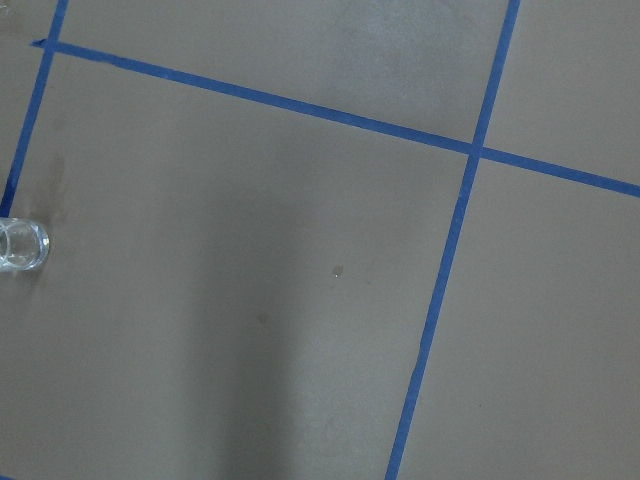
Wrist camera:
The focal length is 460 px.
Prompt: Give me the range from the camera to pixel (178,429). Use inches. Answer in a sentence.
Response: The camera depth at pixel (178,429) is 16.4 inches.

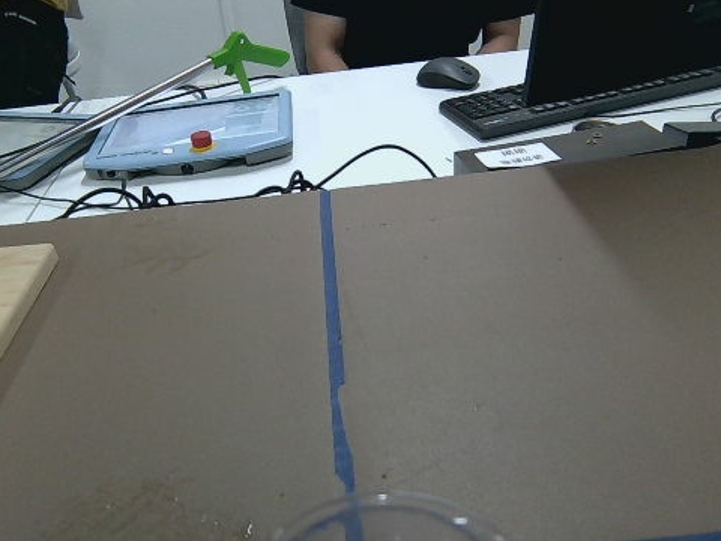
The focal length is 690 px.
Prompt: Give me the range from the camera to pixel (326,145). Use inches. Answer in a sentence.
Response: The camera depth at pixel (326,145) is 39.3 inches.

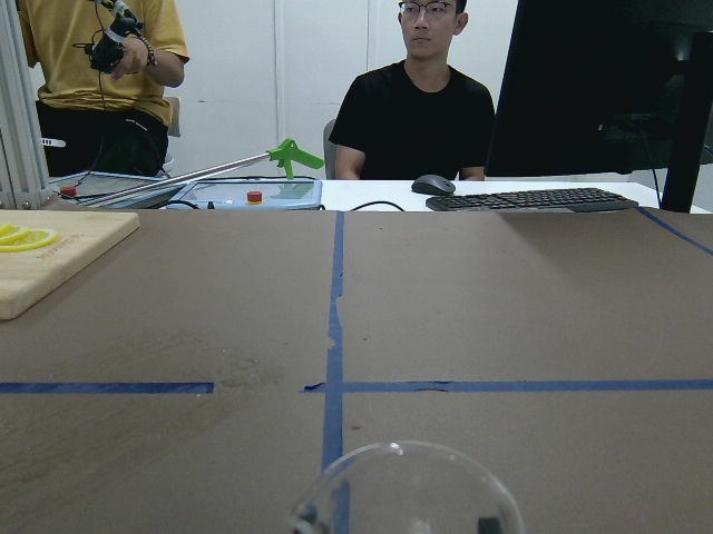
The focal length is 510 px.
Prompt: Give me the range from the camera to pixel (372,32). Use inches. Answer in a sentence.
Response: The camera depth at pixel (372,32) is 93.1 inches.

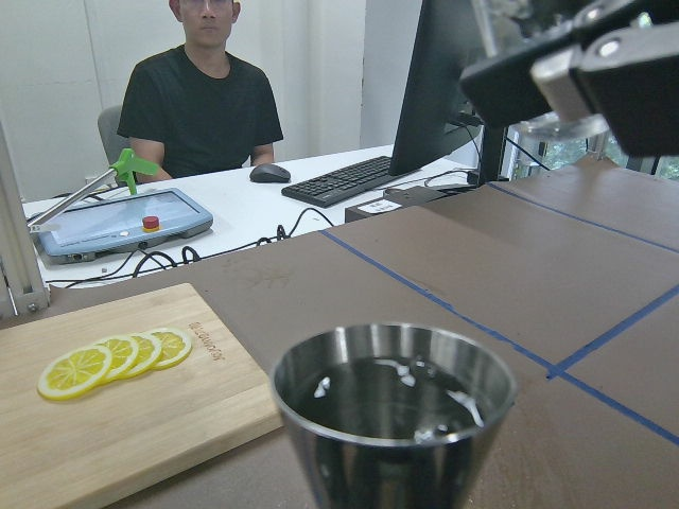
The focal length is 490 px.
Prompt: Give me the range from the camera to pixel (151,264). Use inches. Answer in a sentence.
Response: The camera depth at pixel (151,264) is 32.4 inches.

